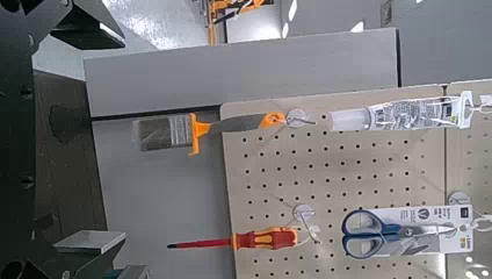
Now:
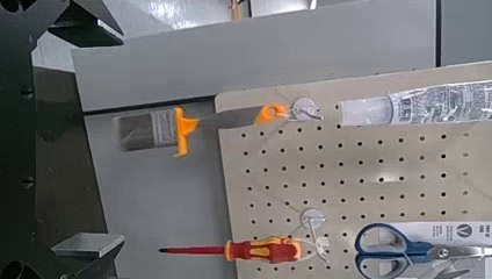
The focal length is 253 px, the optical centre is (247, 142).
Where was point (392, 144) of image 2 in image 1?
[367, 148]
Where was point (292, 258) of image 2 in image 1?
[291, 243]
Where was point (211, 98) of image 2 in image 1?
[216, 107]
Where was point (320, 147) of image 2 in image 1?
[309, 150]
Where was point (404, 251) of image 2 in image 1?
[380, 231]
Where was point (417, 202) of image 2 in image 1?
[387, 196]
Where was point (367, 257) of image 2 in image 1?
[351, 238]
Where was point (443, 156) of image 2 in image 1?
[406, 157]
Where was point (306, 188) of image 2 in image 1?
[298, 186]
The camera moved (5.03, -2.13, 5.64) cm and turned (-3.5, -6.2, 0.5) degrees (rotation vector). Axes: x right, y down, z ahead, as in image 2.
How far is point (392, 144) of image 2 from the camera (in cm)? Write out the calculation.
In image 1: (367, 148)
Lens distortion: small
Without the rotation = (367, 148) rotated by (3.5, 6.2, -0.5) degrees = (403, 131)
Shift in y = 131 - 144 = -13 px
Pixels from centre = 131 - 142 = -11 px
Depth = (focal length · move down - pixels from centre · move ahead) / shift = (253 · (-2.13) - (-11) · 5.64) / (-13) = (-538.89 - (-62.04)) / (-13) = -476.85 / (-13) = 36.7 cm
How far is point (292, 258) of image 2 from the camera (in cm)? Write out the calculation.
In image 1: (291, 243)
Lens distortion: small
Without the rotation = (291, 243) rotated by (3.5, 6.2, -0.5) degrees = (319, 227)
Shift in y = 227 - 258 = -31 px
Pixels from centre = 227 - 142 = 85 px
Depth = (focal length · move down - pixels from centre · move ahead) / shift = (253 · (-2.13) - 85 · 5.64) / (-31) = (-538.89 - 479.4) / (-31) = -1018.29 / (-31) = 32.8 cm
